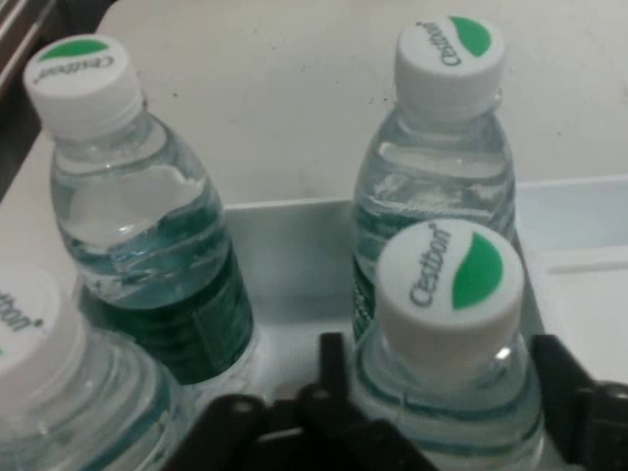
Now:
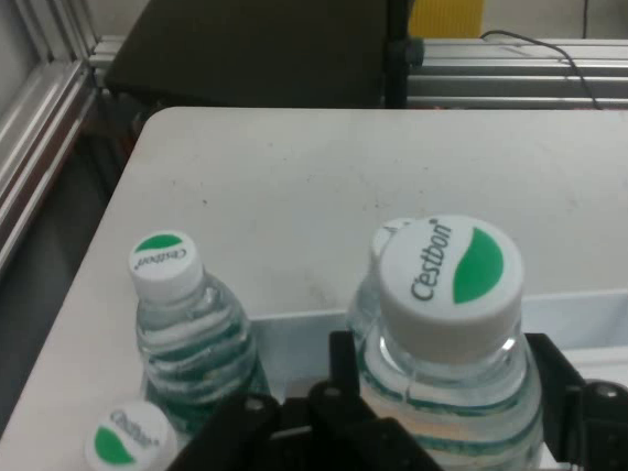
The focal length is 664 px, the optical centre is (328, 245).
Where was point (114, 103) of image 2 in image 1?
[75, 2]
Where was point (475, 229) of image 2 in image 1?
moved
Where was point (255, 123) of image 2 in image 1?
[238, 10]
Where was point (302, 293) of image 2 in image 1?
[294, 198]
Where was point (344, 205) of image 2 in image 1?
[346, 98]
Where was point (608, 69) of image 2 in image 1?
out of view
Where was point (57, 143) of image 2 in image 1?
[9, 47]
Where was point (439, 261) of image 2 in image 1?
moved
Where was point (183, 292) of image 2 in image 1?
[111, 125]
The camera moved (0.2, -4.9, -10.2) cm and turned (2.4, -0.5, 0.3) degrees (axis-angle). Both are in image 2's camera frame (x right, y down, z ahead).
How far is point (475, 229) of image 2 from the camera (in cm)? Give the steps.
Match in image 1: it moved, so can't triangulate
Depth: about 15.0 cm
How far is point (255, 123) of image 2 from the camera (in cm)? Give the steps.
Match in image 1: (238, 10)
Lens distortion: small
Corrected for the turn = (238, 10) rotated by (-2.4, 0.5, -0.3) degrees = (244, 42)
Shift in y = 42 - 123 = -81 px
Pixels from centre = 42 - 245 = -203 px
Depth = (focal length * move down - pixels from centre * move ahead) / shift = (664 * (-4.9) - (-203) * (-10.2)) / (-81) = (-3253.6 - 2070.6) / (-81) = -5324.2 / (-81) = 65.7 cm
